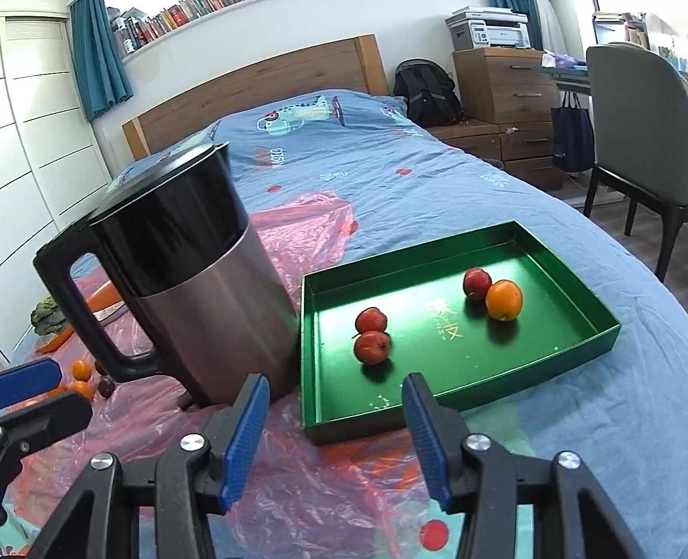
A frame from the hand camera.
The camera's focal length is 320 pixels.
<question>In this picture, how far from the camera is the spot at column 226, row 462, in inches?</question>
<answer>about 2.7in</answer>
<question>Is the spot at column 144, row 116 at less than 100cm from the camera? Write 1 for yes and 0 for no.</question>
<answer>0</answer>
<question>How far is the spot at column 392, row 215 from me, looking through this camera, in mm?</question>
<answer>about 546mm</answer>
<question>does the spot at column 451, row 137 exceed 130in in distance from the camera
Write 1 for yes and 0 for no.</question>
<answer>0</answer>
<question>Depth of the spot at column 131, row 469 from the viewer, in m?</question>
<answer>about 0.062m</answer>
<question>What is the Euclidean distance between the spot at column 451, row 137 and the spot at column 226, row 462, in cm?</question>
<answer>about 167.0cm</answer>
